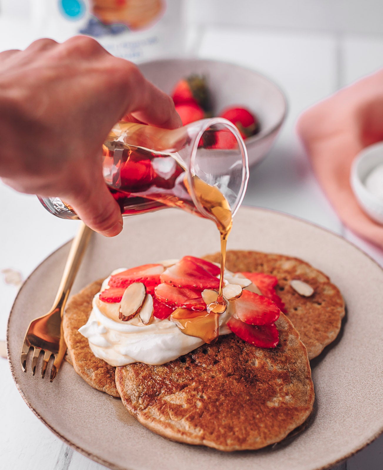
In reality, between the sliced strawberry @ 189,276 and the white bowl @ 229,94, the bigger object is the white bowl.
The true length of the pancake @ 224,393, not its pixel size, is 4 inches.
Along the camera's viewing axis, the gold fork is 18 inches out.
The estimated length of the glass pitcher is 5 inches.
